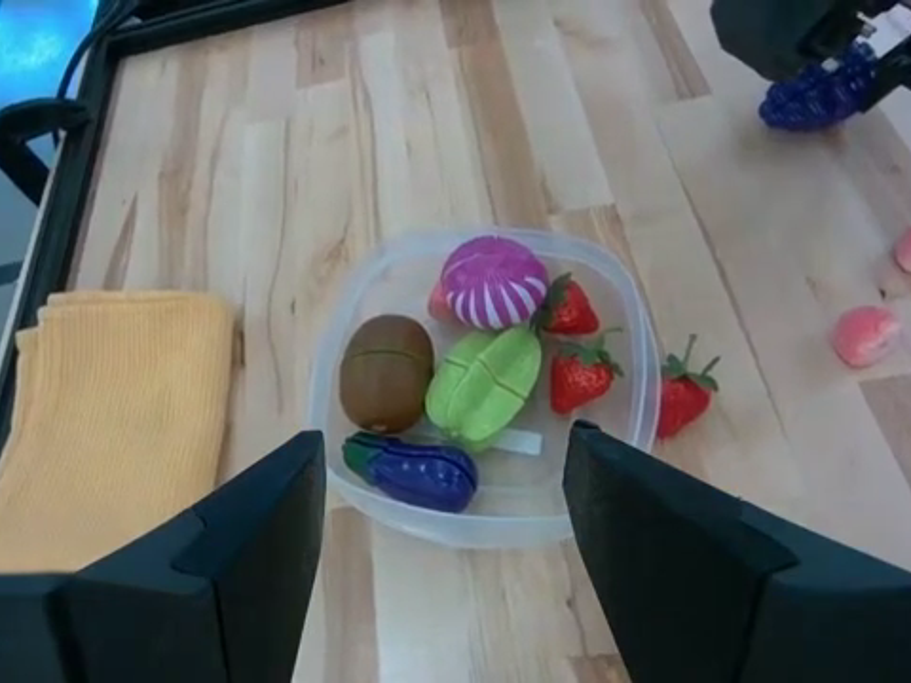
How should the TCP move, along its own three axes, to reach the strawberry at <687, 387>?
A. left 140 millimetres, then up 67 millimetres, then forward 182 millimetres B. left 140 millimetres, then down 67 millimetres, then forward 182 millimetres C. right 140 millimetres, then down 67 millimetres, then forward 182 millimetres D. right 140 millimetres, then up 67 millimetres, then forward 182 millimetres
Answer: C
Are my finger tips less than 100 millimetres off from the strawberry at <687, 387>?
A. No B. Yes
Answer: A
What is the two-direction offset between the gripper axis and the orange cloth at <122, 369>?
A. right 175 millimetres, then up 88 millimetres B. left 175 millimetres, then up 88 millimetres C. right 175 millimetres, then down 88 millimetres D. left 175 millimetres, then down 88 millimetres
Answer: D
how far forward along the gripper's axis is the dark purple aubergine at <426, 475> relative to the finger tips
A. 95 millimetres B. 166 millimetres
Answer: B
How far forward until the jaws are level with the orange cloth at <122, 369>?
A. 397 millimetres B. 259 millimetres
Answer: B
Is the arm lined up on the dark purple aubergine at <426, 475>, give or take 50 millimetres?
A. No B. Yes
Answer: A
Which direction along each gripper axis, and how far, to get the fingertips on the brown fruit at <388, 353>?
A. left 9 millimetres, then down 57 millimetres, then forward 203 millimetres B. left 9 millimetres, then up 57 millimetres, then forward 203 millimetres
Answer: A
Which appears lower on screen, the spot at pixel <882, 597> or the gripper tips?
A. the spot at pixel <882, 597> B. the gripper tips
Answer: A
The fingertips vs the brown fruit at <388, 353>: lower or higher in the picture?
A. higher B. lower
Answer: B
